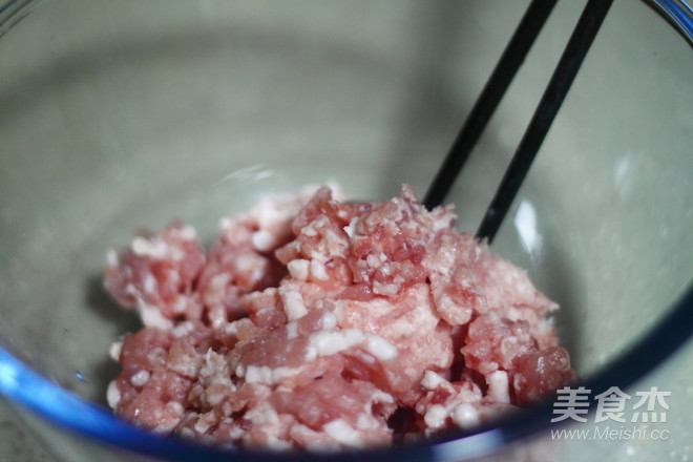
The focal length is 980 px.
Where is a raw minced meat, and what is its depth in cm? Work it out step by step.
Location: (329, 328)
Opposite edges: (111, 350), (549, 328)
Apparent span = √((549 − 111)² + (350 − 328)²) = 439 px
Physical span ≈ 11.5 cm
Depth = focal length × physical span ÷ apparent span = 980 × 11.5 ÷ 439 = 25.7 cm
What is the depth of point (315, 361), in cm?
23.1
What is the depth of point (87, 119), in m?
0.315
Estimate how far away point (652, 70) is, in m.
0.274
